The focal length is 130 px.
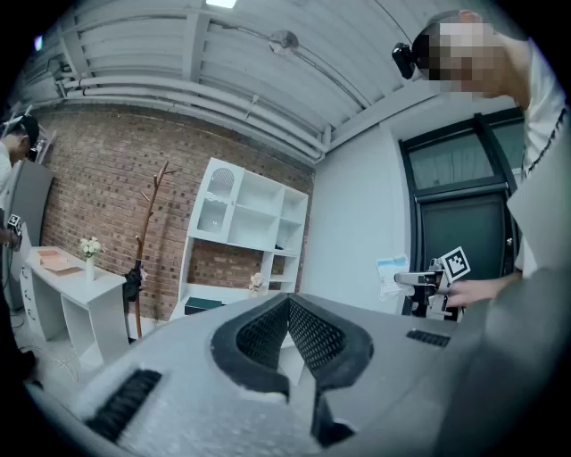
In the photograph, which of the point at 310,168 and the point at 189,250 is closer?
the point at 189,250

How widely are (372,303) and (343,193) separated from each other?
114.6cm

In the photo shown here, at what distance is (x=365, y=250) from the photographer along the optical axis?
1093 millimetres

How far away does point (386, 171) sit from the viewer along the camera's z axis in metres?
1.024

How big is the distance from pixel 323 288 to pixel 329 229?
26.27 inches

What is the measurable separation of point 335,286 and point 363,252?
45.4 centimetres

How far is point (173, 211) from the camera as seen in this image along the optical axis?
1046 mm

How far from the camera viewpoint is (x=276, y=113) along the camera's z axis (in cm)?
142.9

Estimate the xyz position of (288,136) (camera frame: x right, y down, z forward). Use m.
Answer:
(0.034, -1.059, 1.376)

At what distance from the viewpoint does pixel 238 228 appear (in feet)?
4.186

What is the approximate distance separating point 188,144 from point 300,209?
1418mm

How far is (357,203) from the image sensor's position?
1.265 meters

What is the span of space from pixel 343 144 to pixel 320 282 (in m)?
1.799

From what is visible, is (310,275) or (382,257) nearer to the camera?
(382,257)

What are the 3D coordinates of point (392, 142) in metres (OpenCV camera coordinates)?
(1.010, -0.816, 0.955)

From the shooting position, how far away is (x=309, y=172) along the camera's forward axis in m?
1.900

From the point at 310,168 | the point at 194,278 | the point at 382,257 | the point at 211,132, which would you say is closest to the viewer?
the point at 382,257

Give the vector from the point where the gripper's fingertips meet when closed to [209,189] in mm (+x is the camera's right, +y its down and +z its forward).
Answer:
(-601, -352, 835)

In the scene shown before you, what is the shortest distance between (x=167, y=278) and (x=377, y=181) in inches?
85.40

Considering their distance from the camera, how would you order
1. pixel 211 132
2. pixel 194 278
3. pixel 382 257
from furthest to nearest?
pixel 211 132
pixel 194 278
pixel 382 257

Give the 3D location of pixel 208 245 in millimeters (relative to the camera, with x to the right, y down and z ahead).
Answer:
(-744, 164, 1191)

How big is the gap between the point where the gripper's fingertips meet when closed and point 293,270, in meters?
1.271

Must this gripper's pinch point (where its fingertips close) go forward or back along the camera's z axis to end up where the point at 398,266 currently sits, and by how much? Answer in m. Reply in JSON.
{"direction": "forward", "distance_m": 0.190}

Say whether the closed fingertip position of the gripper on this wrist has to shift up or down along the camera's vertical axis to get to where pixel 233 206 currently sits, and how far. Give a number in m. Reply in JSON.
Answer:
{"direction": "up", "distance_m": 0.224}

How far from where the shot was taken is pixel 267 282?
1.134 meters

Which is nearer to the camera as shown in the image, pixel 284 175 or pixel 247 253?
pixel 247 253

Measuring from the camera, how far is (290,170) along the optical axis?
173.3 centimetres
